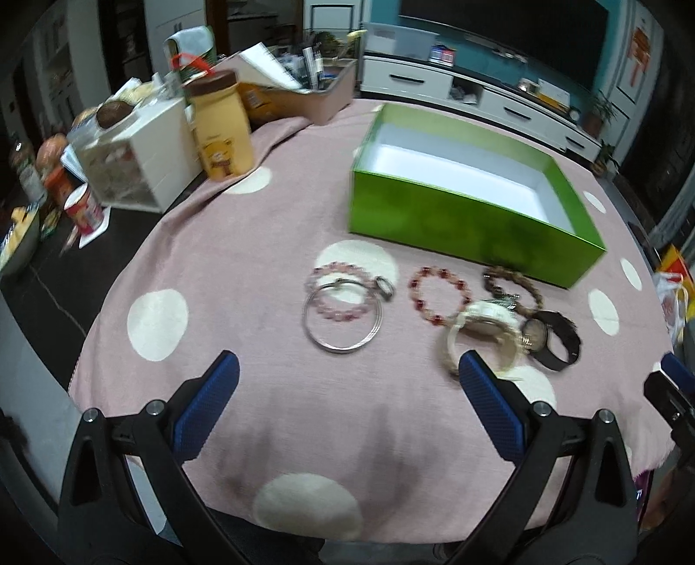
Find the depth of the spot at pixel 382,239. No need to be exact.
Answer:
About 26 centimeters.
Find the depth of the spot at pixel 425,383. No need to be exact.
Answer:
About 18 centimeters.
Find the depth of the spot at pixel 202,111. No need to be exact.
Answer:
About 23 centimeters.
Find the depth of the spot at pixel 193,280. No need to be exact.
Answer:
About 22 centimeters.
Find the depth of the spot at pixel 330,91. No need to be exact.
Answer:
About 37 centimeters.
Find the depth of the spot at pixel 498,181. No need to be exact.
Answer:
About 34 centimeters.
